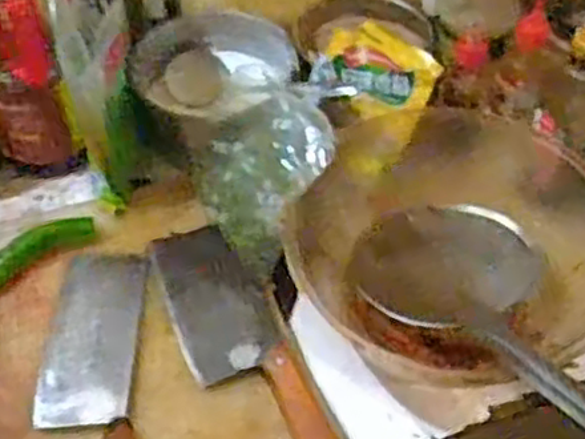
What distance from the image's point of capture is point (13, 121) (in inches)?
35.28

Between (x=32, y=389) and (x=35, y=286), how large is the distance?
0.100 meters

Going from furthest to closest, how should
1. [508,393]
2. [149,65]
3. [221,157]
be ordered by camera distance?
[149,65] → [221,157] → [508,393]

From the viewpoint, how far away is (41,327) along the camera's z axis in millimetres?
799

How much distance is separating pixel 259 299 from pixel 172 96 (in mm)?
309

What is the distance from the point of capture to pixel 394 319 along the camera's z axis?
0.829 meters

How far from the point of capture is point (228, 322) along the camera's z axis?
2.599 ft

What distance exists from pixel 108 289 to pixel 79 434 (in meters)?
0.136

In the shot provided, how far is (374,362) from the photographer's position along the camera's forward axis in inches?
31.91

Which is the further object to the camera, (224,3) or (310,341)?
(224,3)

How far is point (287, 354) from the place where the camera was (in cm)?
77.8

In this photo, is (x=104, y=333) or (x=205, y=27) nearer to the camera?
(x=104, y=333)

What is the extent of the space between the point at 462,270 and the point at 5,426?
0.444 meters

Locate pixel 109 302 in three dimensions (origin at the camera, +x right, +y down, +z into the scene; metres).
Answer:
(-0.170, 0.077, 0.813)

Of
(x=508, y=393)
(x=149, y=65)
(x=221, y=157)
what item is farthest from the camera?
(x=149, y=65)

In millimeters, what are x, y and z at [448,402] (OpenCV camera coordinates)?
(138, 161, 783)

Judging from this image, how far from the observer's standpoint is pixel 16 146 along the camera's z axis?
908mm

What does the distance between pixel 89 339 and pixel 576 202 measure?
1.531 feet

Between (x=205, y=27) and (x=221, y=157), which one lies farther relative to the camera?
(x=205, y=27)

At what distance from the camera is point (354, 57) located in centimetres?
90.0

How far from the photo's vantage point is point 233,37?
982 mm

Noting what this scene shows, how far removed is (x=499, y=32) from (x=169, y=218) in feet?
1.312

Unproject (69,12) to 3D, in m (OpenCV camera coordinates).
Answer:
(-0.202, -0.188, 0.785)
